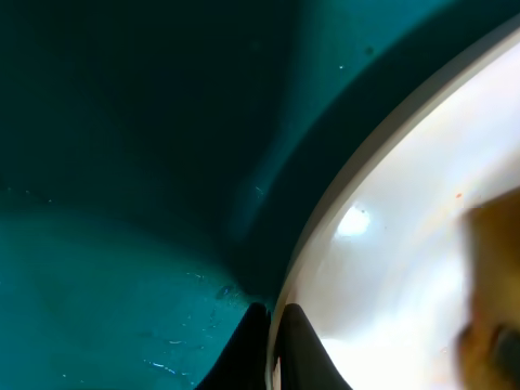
Compared with the fingertips, the white plate at pixel (403,260) sits off to the side by 38 millimeters to the right.
The vertical component of the white plate at pixel (403,260)'s offset from the gripper axis, in the wrist image, is 12 millimeters up.
Along the tool axis, the white plate at pixel (403,260) sits beyond the tool tip by 11 millimeters.
